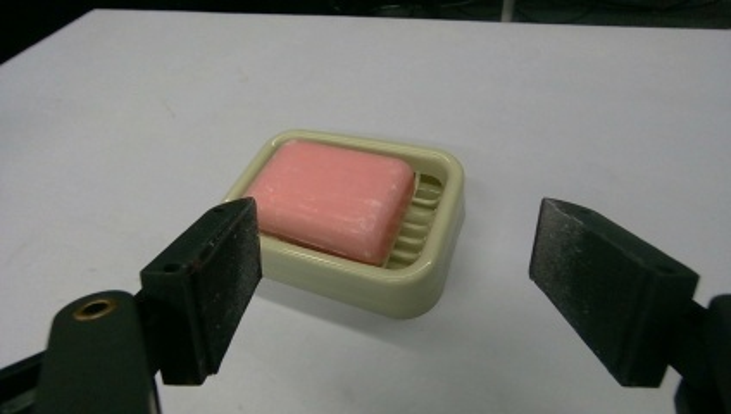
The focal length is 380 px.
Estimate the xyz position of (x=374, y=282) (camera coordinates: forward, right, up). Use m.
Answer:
(0.162, 0.004, -0.033)

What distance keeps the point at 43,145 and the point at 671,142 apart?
1.585 ft

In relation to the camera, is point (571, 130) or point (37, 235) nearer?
point (571, 130)

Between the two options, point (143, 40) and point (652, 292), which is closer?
point (652, 292)

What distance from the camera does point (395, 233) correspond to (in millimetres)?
177

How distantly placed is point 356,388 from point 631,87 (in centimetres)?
26.4

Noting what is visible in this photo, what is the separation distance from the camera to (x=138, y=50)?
42.3 centimetres

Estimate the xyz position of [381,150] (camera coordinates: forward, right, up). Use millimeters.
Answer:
(212, 10, 31)

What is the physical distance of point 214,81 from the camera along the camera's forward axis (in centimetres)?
35.2

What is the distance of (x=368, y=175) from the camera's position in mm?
183

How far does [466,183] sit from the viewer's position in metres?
0.23

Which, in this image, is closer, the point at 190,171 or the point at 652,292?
the point at 652,292

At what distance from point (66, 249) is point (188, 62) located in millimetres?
225

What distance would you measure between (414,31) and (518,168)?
191mm

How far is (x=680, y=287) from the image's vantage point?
6.4cm

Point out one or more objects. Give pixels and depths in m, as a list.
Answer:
- pink soap [331, 199]: 0.178 m

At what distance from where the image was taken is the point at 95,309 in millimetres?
64

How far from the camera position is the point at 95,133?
33.2 centimetres
